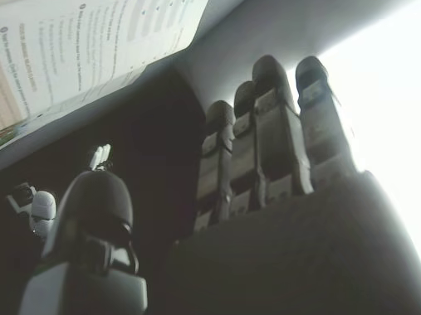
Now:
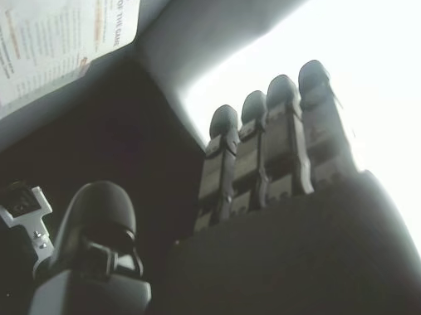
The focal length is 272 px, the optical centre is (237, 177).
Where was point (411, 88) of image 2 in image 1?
out of view
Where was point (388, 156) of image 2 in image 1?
out of view
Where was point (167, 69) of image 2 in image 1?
[209, 82]
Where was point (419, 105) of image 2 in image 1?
out of view
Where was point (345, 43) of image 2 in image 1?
[397, 71]
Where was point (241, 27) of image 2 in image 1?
[290, 48]
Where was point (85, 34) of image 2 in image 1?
[151, 49]
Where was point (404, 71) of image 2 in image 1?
out of view
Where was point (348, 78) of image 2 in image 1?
[396, 105]
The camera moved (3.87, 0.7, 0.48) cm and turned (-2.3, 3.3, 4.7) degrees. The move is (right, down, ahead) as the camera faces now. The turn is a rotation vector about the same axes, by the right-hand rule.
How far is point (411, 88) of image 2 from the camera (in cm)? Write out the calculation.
Same point in image 1: out of view, so can't triangulate
Estimated depth ≈ 39.5 cm
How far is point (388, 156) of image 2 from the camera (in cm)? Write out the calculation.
Same point in image 1: out of view, so can't triangulate
Estimated depth ≈ 47.7 cm
